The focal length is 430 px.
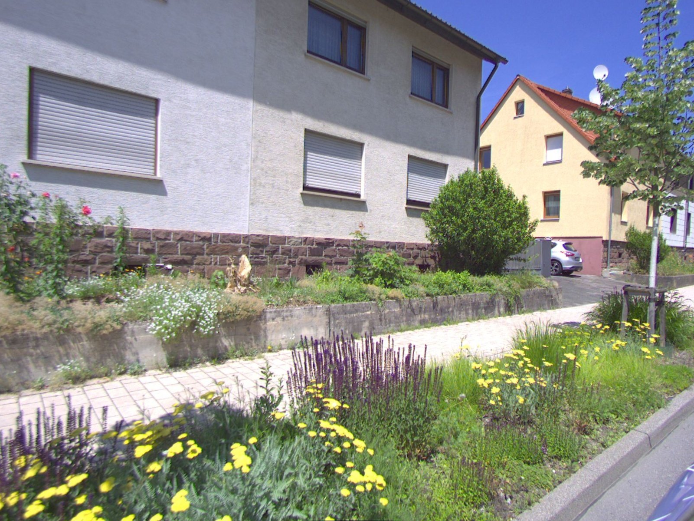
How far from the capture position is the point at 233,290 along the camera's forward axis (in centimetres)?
653

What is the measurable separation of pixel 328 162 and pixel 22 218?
19.7ft

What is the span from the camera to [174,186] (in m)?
7.60

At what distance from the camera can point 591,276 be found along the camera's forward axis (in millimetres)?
18673

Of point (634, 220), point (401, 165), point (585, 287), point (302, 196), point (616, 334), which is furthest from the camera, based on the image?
point (634, 220)

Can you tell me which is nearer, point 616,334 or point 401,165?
point 616,334

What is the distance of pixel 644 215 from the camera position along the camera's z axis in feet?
74.6

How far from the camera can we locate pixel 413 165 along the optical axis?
11.6 metres

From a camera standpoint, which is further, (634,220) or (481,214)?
(634,220)

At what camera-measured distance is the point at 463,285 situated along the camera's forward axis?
8.55 m

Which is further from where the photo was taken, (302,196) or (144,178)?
(302,196)

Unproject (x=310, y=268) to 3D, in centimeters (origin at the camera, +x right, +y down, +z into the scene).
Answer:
(-81, 17, 967)

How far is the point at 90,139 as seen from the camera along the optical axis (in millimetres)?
6821

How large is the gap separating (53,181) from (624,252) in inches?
936

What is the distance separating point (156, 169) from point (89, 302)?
288cm

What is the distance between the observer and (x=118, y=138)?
708 cm

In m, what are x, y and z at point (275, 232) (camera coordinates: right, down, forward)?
(-1.47, -0.55, 8.89)

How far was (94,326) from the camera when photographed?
4.38 meters

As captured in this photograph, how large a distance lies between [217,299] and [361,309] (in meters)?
2.34

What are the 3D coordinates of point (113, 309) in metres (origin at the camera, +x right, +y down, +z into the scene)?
(-2.43, 0.49, 4.55)

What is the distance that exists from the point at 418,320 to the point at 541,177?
17.9 meters

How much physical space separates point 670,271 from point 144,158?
20734 mm

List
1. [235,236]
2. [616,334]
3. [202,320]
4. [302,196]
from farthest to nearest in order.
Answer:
[302,196], [235,236], [616,334], [202,320]
